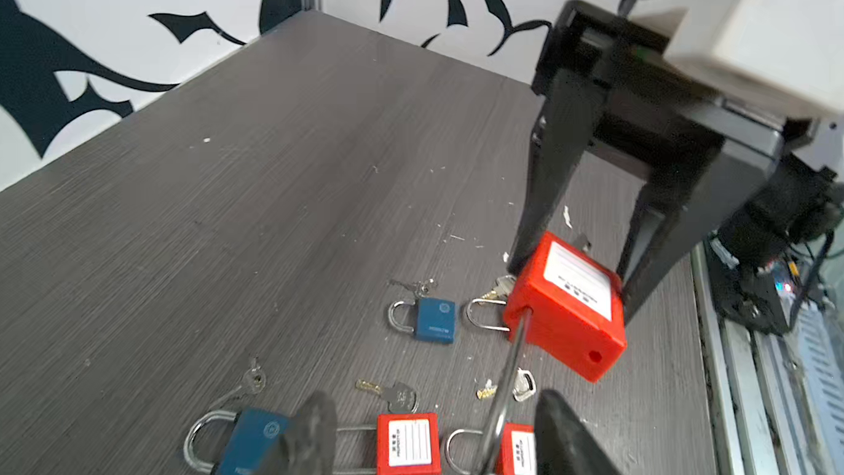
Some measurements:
**Question:** Someone says the red padlock at x=569, y=291 is nearer to the camera than the key at x=401, y=395. Are they right?
A. no
B. yes
**Answer:** B

**Question:** To stretch a string straight from the camera to one object, which needs the longer string, the red padlock at x=569, y=291 or the key at x=401, y=395?
A. the red padlock
B. the key
**Answer:** B

**Question:** Which way does the key at x=401, y=395 slide in the picture if it's pulled toward the red padlock at x=569, y=291, left or right?
A. left
B. right
**Answer:** B

**Question:** Sliding the red padlock at x=569, y=291 straight sideways in the image until it meets the key at x=401, y=395, which direction would it travel: right or left?
A. left
B. right
**Answer:** A

